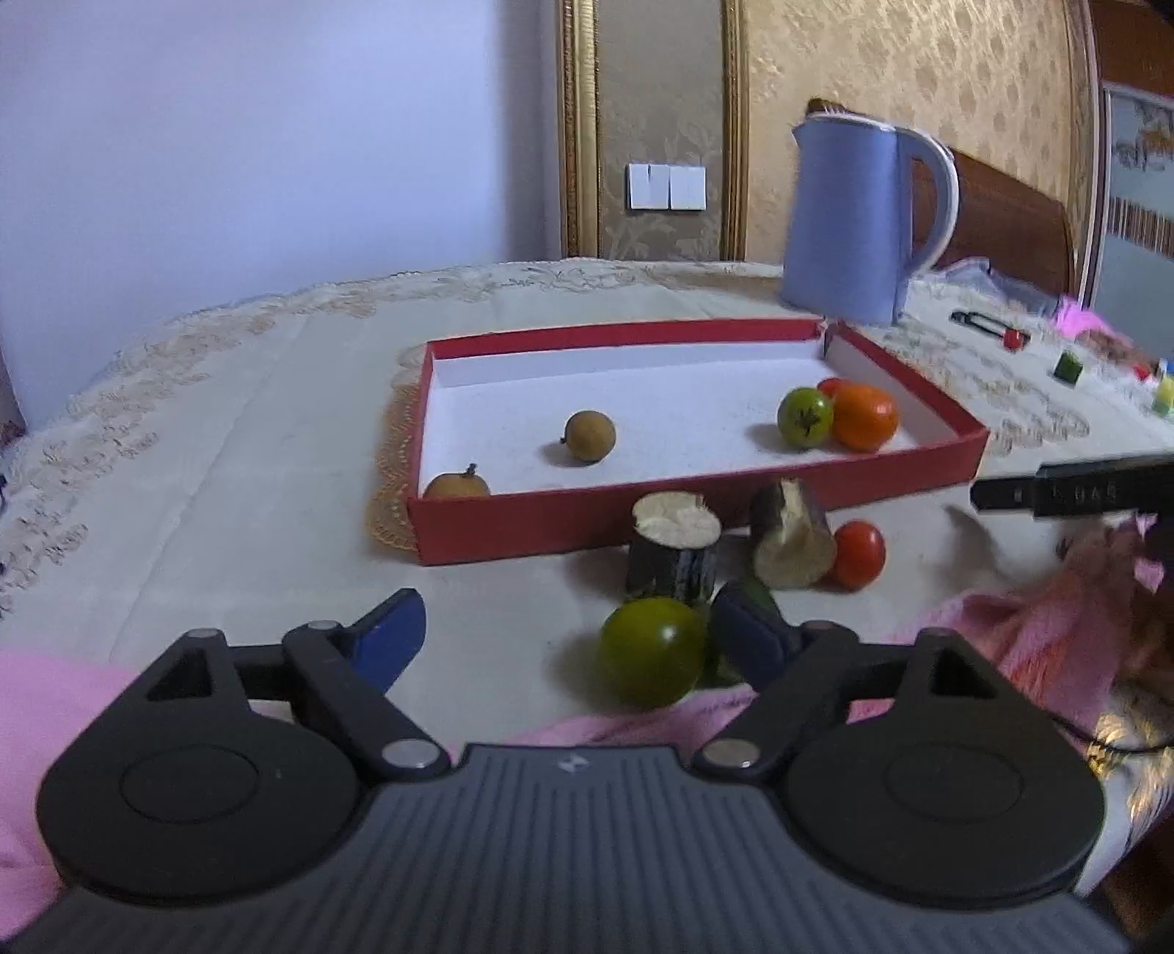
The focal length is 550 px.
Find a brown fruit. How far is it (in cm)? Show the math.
Pixel: (446, 485)
Edge pixels: (430, 482), (484, 480)
Size in pixels = √((484 − 430)² + (482 − 480)²) = 54 px
Physical size ≈ 2.3 cm
Depth = focal length × physical size ÷ size in pixels = 550 × 2.3 ÷ 54 = 23.4 cm
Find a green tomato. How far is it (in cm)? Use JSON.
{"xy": [654, 641], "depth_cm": 15.6}
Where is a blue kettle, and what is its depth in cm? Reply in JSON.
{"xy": [850, 260], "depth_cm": 50.0}
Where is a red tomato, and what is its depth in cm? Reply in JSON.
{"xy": [858, 564], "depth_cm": 19.5}
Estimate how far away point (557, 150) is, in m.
0.86
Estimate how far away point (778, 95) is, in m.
0.96
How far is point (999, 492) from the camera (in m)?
0.21
